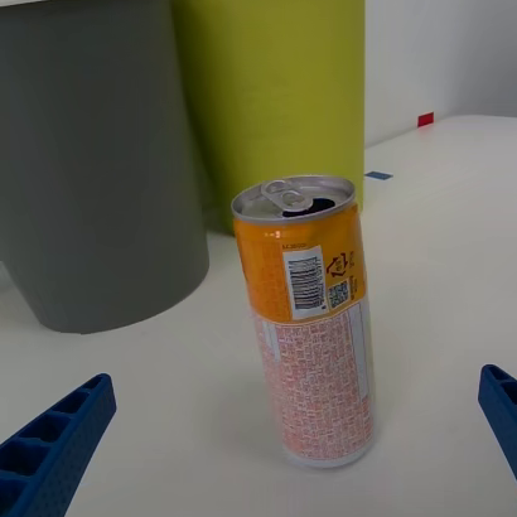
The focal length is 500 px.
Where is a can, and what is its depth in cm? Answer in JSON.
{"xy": [314, 322], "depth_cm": 20.0}
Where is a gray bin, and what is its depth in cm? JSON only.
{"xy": [95, 159], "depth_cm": 32.8}
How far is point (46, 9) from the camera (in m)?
0.277
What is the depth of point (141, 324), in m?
0.384
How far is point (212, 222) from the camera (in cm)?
56.4
